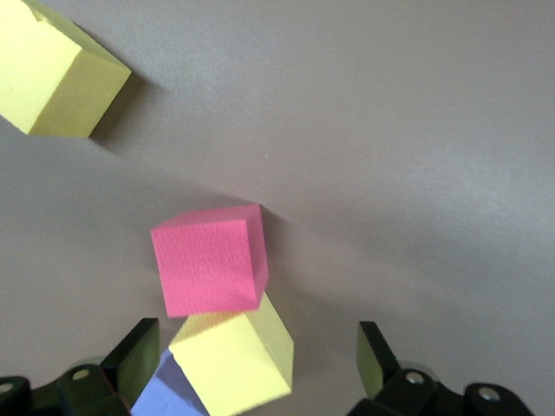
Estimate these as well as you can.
> In this photo, which way should my eyes move to go from the pink block at (211,251) to the yellow block at (61,80), left or right?
left
> If a scanner swept across the photo starting from its right edge, which would it reach first, the pink block at (211,251) or the yellow block at (61,80)?
the pink block
